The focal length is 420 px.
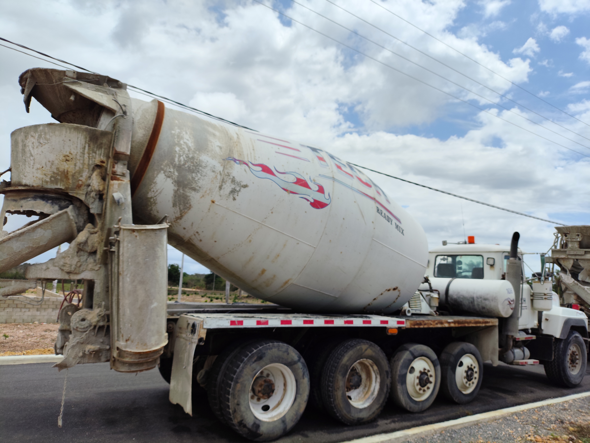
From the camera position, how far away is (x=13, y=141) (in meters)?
4.32

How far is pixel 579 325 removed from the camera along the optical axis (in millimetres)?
9148

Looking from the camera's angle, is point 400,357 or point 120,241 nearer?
point 120,241

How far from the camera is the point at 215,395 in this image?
15.1 feet

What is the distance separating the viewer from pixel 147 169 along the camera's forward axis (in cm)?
464

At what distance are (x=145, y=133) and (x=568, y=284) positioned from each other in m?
12.9

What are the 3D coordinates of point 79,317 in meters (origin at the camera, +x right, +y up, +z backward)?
(-2.18, -0.97, -4.24)

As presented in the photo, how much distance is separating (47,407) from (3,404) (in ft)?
1.94

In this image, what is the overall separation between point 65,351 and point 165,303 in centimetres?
111

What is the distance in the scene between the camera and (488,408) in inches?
266

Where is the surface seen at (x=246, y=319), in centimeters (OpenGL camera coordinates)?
(-54, -109, -466)

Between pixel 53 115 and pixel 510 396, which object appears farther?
pixel 510 396

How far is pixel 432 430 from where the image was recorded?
520 centimetres

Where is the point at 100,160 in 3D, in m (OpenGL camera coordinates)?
(-2.05, 0.64, -4.41)

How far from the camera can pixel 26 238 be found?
4.11 metres

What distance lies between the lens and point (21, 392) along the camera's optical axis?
6.15m

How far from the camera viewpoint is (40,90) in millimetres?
4539

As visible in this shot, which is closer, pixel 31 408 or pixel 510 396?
pixel 31 408

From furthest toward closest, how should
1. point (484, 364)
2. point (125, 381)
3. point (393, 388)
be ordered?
point (484, 364) → point (125, 381) → point (393, 388)

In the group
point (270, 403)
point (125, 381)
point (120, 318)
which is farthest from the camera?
point (125, 381)

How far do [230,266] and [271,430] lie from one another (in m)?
1.93

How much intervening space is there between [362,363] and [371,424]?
782 mm

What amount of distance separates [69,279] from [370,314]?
14.1ft
